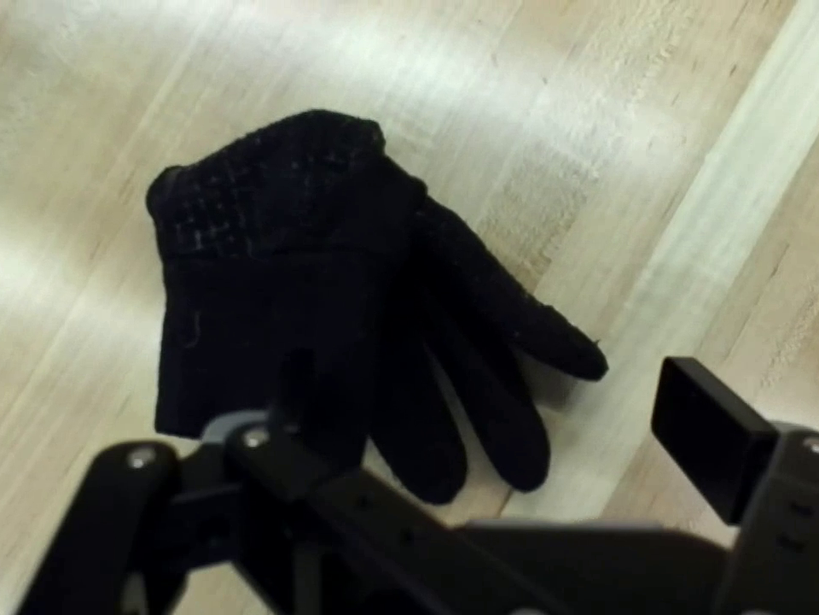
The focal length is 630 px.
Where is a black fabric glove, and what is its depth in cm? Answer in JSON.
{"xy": [322, 263], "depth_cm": 16.0}
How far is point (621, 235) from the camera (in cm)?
20.6
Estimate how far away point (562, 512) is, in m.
0.201
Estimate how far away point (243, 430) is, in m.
0.114
